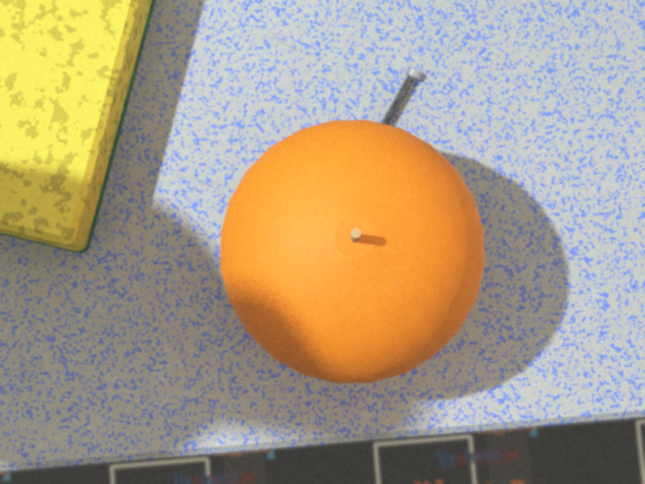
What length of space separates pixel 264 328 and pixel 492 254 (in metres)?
0.089

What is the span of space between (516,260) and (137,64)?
0.131 m

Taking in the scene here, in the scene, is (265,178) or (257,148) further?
(257,148)

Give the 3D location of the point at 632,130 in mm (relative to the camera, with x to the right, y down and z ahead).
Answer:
(96, -35, 448)

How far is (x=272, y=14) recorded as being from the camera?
1.482 feet

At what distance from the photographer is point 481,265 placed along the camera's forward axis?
39.9cm

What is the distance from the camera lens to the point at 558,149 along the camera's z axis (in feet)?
1.467

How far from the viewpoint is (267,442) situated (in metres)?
0.437

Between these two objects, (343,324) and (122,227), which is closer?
(343,324)

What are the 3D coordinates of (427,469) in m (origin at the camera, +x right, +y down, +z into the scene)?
(0.092, 0.197, 1.257)

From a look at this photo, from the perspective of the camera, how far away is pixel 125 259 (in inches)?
17.43

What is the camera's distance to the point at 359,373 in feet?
1.284

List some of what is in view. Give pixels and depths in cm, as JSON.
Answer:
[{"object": "bolt", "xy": [401, 94], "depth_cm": 44.5}]

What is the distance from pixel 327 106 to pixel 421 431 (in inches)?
4.10

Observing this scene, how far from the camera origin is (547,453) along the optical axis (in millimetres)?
1259

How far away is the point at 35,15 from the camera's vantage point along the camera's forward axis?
0.422m

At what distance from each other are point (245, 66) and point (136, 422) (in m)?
0.114

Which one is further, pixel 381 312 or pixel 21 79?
pixel 21 79
